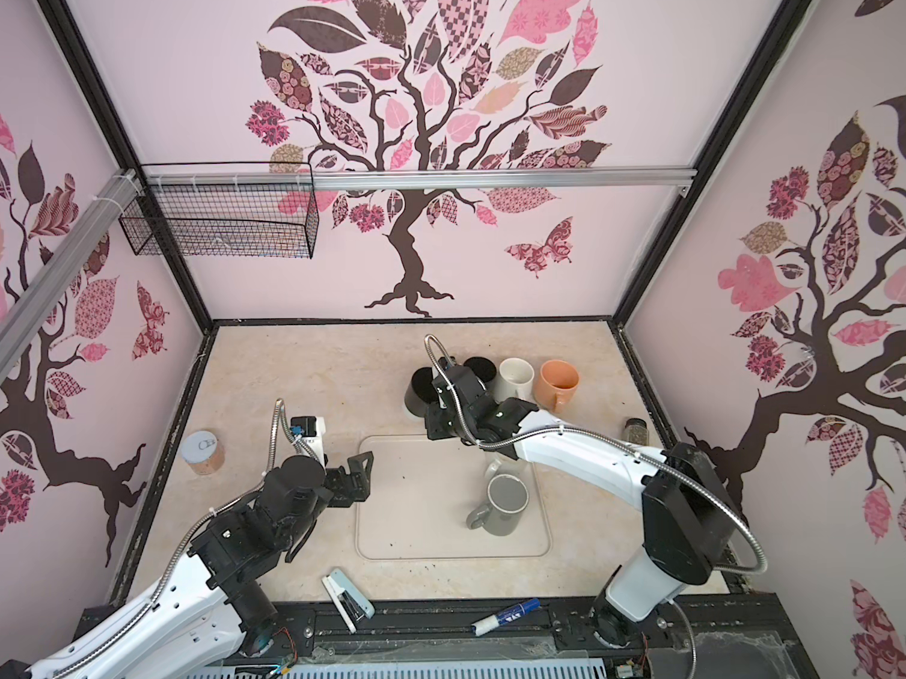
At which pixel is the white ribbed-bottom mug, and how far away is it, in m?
(515, 378), 1.077 m
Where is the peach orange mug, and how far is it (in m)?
(556, 389), 0.986 m
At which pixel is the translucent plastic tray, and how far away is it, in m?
(425, 488), 0.924 m
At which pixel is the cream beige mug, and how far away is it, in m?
(507, 474), 0.819 m
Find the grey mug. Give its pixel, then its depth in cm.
(508, 496), 79.3 cm
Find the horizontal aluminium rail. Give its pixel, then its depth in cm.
(456, 178), 95.4 cm
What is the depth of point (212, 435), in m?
0.935
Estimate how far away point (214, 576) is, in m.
0.487
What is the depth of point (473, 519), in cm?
83.5
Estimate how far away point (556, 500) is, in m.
0.894
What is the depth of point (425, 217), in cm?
105.6
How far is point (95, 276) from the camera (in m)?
0.818
